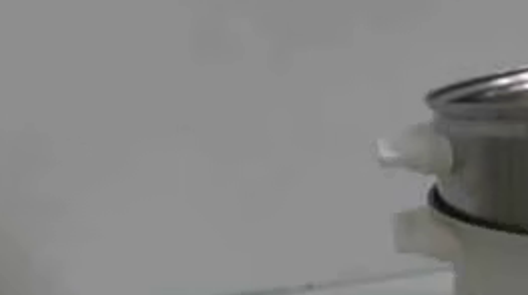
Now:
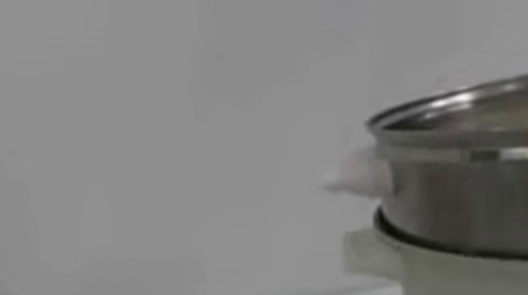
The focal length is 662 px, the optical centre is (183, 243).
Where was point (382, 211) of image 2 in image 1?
[437, 190]
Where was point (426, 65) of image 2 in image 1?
[483, 44]
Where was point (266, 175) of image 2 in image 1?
[310, 154]
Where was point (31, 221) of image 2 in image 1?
[70, 194]
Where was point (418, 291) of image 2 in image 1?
[474, 273]
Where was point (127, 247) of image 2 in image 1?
[166, 223]
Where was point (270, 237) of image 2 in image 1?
[312, 218]
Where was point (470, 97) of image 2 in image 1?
out of view
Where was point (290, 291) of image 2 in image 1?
[330, 274]
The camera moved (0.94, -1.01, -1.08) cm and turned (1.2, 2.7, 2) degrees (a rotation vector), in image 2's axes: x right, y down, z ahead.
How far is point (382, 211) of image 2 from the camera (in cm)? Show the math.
In image 1: (437, 190)
Lens distortion: small
Corrected for the turn = (437, 190) rotated by (-1.2, -2.7, -2) degrees = (400, 197)
Shift in x = 400 - 382 = 18 px
Pixels from centre = 400 - 183 = 217 px
Depth = (focal length * move right - pixels from centre * move ahead) / shift = (662 * 0.94 - 217 * (-1.08)) / 18 = (622.28 - (-234.36)) / 18 = 856.64 / 18 = 47.6 cm
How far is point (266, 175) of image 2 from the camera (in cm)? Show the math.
In image 1: (310, 154)
Lens distortion: small
Corrected for the turn = (310, 154) rotated by (-1.2, -2.7, -2) degrees = (275, 165)
Shift in y = 165 - 175 = -10 px
Pixels from centre = 165 - 243 = -78 px
Depth = (focal length * move down - pixels from centre * move ahead) / shift = (662 * (-1.01) - (-78) * (-1.08)) / (-10) = (-668.62 - 84.24) / (-10) = -752.86 / (-10) = 75.3 cm
